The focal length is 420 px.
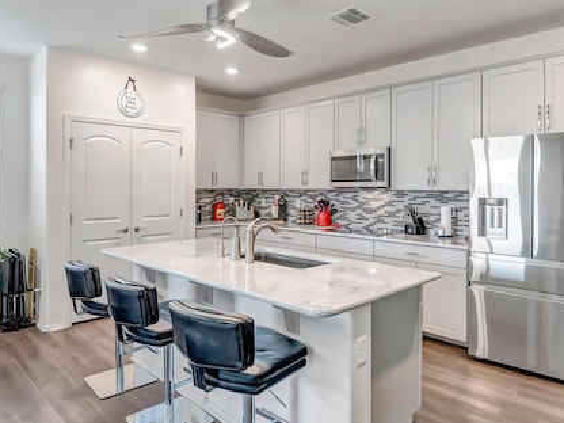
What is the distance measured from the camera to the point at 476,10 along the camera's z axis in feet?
9.82

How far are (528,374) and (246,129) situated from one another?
14.4ft

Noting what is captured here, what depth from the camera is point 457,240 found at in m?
3.87

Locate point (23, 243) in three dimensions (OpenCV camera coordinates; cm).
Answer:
(-272, 33, 449)

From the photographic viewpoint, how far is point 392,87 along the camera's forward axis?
430 centimetres

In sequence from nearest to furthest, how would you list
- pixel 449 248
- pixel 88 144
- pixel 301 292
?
pixel 301 292 → pixel 449 248 → pixel 88 144

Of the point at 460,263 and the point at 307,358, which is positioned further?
the point at 460,263

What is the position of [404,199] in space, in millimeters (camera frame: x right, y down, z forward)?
(1357, -133, 4606)

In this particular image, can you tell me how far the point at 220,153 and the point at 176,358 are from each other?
11.1ft

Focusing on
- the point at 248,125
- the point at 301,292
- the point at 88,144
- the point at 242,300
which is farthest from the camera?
the point at 248,125

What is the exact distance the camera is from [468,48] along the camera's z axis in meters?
3.76

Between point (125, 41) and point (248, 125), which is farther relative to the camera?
point (248, 125)

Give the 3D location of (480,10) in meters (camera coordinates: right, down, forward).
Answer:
(1.46, -1.48, 2.99)

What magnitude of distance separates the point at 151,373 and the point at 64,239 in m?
1.79

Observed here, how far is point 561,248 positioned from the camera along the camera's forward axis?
296 centimetres

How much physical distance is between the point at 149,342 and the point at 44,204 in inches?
94.7

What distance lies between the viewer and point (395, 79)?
427 cm

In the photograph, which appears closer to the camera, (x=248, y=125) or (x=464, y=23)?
(x=464, y=23)

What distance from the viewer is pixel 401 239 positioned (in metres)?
3.97

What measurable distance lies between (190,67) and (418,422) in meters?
3.97

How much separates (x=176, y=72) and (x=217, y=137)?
1.14 metres

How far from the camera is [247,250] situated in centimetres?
264

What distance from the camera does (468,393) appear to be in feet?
9.38
